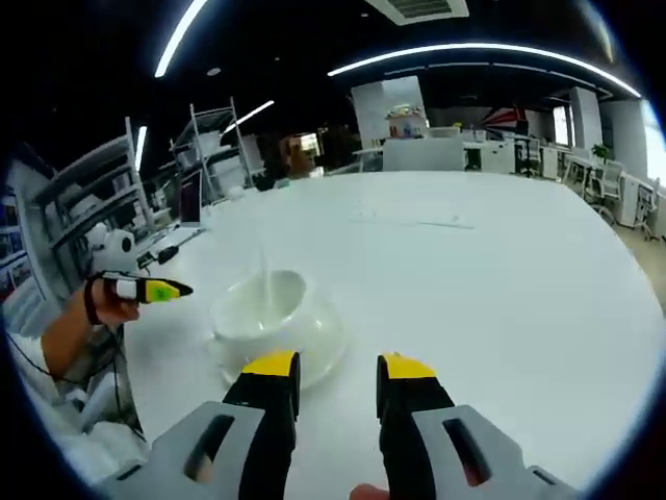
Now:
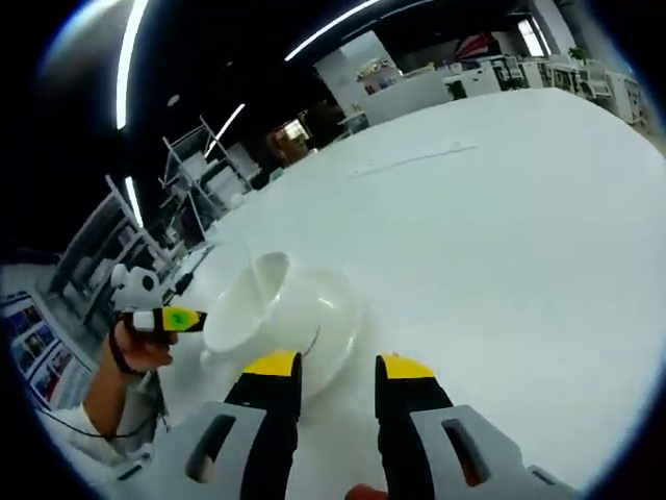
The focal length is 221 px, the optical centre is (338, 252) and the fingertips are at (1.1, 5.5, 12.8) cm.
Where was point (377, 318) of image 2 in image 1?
[359, 346]
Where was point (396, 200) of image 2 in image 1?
[391, 254]
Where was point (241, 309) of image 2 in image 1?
[244, 306]
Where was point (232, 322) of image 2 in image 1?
[239, 315]
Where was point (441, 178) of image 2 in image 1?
[434, 247]
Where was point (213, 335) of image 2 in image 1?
[223, 325]
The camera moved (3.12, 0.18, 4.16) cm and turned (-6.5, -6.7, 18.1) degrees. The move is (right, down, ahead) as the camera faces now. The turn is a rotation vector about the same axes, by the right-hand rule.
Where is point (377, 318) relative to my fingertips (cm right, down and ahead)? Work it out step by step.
Match in image 1: (359, 346)
Lens distortion: too large to triangulate
Depth by eye: about 17.1 cm
Right of the camera: about 3.1 cm
Down from the camera: about 5.4 cm
From the fingertips = (right, down, depth) - fingertips = (3.1, 5.4, 17.1) - (1.1, 5.5, 12.8) = (2.0, -0.1, 4.3) cm
Between the fingers? no
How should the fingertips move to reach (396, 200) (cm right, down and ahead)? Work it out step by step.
Match in image 1: (391, 254)
Lens distortion: too large to triangulate
Depth by eye: about 29.0 cm
Right of the camera: about 8.1 cm
Down from the camera: about -7.1 cm
From the fingertips = (right, down, depth) - fingertips = (8.1, -7.1, 29.0) - (1.1, 5.5, 12.8) = (7.0, -12.6, 16.2) cm
Between the fingers? no
